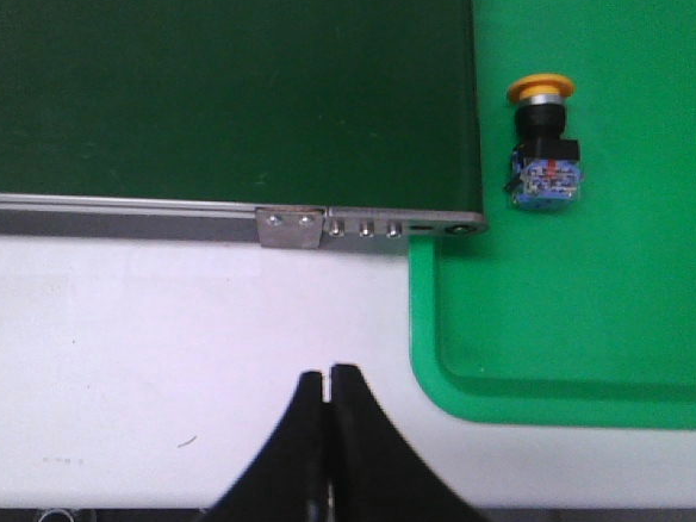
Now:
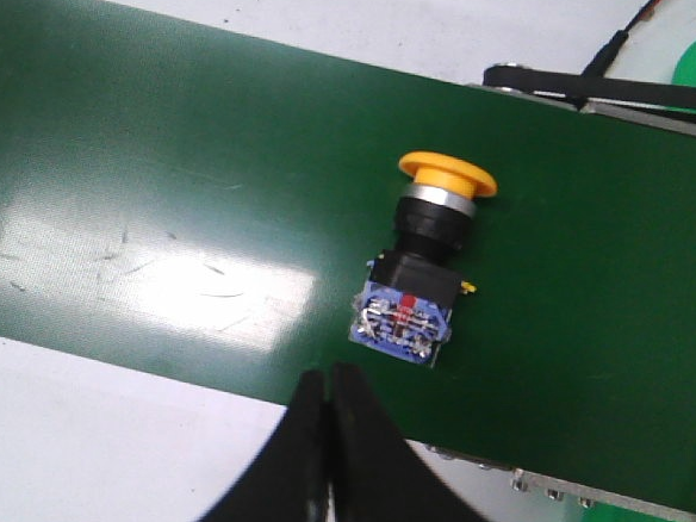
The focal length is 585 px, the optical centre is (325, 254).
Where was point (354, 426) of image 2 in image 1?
on the gripper
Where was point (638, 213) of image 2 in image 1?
[386, 1]
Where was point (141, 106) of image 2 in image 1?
out of view
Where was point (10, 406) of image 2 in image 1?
out of view
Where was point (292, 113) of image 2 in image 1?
out of view
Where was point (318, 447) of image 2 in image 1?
on the gripper
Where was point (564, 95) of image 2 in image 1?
out of view
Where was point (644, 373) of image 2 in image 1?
[414, 116]
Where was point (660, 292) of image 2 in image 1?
[415, 55]
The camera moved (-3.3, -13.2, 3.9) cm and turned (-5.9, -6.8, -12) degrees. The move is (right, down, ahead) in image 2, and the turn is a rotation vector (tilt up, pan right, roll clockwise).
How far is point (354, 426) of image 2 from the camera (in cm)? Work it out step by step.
Match in image 1: it moves with the camera, so can't triangulate
Depth ≈ 8.9 cm
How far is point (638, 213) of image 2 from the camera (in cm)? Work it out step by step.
Match in image 1: (386, 1)
Lens distortion: small
Without the rotation = (386, 1) rotated by (5.9, 6.8, 12) degrees = (525, -54)
Shift in y = -54 − 213 = -267 px
Pixels from centre = -54 − 254 = -308 px
Depth = (focal length × move down − pixels from centre × move ahead) / shift = (585 × (-13.2) − (-308) × 3.9) / (-267) = (-7722 − (-1201.2)) / (-267) = -6520.8 / (-267) = 24.4 cm
